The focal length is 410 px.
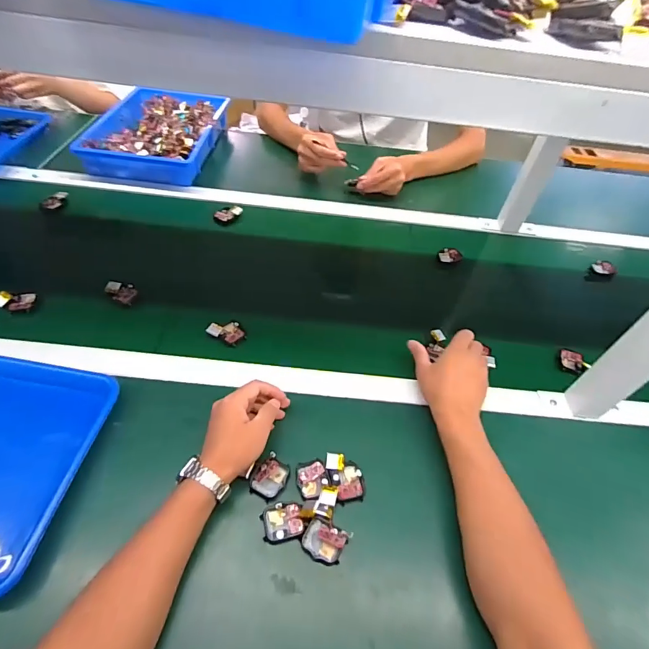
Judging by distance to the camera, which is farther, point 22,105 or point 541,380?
point 22,105

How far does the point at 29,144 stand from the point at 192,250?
497mm

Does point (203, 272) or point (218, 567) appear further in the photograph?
point (203, 272)

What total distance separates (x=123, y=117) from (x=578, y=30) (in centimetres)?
97.7

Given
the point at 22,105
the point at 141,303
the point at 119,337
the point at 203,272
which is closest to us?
the point at 119,337

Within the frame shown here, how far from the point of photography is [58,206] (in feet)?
2.483

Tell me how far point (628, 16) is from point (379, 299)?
23.12 inches

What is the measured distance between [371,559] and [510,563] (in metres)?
0.138

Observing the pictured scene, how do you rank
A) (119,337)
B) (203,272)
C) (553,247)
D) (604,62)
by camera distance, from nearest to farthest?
1. (604,62)
2. (119,337)
3. (203,272)
4. (553,247)

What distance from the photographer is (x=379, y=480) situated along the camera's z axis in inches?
19.12

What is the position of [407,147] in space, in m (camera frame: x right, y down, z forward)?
(0.238, -0.504, 1.159)

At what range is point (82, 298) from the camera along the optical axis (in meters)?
0.620

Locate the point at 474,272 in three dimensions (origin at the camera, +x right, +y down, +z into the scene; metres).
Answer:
(0.350, -0.121, 0.947)

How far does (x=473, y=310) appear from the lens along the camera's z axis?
98.1 cm

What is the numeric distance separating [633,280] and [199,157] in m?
0.891

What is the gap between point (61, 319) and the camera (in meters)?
0.604

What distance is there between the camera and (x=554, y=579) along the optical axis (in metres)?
0.382

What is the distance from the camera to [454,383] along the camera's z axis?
1.668 feet

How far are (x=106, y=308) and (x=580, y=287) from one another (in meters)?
0.888

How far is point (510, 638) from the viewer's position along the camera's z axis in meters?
0.359

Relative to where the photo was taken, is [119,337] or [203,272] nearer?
[119,337]

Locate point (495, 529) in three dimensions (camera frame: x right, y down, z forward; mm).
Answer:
(178, 214, 423)

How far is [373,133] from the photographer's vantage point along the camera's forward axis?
109.1 centimetres
